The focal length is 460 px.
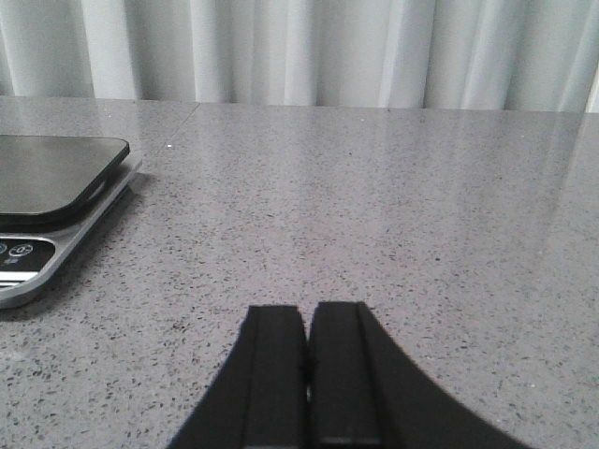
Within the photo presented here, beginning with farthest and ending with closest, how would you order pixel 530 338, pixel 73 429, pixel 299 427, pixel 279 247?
pixel 279 247 > pixel 530 338 > pixel 73 429 > pixel 299 427

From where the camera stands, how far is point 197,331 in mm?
241

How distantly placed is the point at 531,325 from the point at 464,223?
0.389ft

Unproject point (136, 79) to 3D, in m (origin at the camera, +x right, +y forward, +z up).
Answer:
(-0.234, 0.676, 0.195)

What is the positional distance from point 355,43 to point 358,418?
665 millimetres

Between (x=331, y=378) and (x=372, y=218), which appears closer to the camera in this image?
(x=331, y=378)

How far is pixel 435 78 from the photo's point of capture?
696 mm

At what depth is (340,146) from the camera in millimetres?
519

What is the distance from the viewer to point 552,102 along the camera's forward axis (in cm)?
70.4

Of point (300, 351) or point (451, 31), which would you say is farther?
point (451, 31)

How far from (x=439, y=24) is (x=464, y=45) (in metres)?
0.047

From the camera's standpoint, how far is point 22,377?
0.210 metres

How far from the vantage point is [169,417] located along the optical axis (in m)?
0.193

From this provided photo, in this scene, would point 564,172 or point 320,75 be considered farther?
point 320,75

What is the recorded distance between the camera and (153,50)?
0.680m

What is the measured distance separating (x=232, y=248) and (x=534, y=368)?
0.190 metres

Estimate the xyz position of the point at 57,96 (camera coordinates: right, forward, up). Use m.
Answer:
(-0.363, 0.706, 0.178)

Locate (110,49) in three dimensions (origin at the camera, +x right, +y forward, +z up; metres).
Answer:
(-0.263, 0.658, 0.233)

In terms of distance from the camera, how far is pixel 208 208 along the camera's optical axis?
1.211 feet

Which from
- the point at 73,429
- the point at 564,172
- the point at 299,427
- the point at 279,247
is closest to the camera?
the point at 299,427

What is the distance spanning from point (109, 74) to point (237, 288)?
0.526 meters

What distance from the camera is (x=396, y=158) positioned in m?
0.486

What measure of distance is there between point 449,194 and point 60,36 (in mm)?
603
